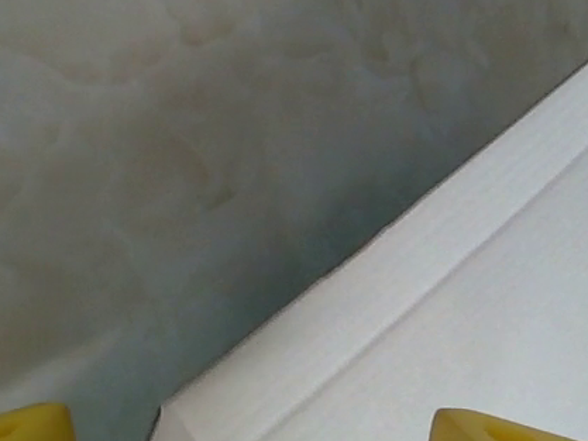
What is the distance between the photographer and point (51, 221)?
127 mm

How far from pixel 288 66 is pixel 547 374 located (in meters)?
0.13

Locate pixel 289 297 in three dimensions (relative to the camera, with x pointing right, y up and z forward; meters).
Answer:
(-0.002, -0.025, 0.177)

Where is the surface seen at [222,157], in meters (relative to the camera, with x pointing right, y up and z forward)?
(-0.021, 0.018, 0.159)

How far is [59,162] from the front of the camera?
128 millimetres

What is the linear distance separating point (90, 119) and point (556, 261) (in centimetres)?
13.6

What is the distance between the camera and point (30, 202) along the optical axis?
4.86 inches

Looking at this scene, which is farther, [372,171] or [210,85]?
[372,171]

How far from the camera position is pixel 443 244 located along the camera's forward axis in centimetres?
13.0

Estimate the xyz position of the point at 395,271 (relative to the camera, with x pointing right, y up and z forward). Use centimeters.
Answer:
(2.2, -1.1, 12.3)

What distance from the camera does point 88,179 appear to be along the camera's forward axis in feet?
0.43

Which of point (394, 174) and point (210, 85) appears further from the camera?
point (394, 174)

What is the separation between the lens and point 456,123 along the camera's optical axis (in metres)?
0.24

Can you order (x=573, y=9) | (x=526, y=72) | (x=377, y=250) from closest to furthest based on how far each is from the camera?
(x=377, y=250), (x=526, y=72), (x=573, y=9)

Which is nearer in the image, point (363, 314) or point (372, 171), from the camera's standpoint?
point (363, 314)

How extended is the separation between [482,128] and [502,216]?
0.12m

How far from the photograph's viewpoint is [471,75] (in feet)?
0.80

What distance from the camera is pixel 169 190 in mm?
148

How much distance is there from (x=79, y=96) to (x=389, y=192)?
118 millimetres

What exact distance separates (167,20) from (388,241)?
0.275 ft

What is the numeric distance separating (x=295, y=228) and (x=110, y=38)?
7.9 cm

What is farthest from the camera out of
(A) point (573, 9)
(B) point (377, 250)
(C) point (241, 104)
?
(A) point (573, 9)

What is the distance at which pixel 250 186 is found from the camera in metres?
0.17
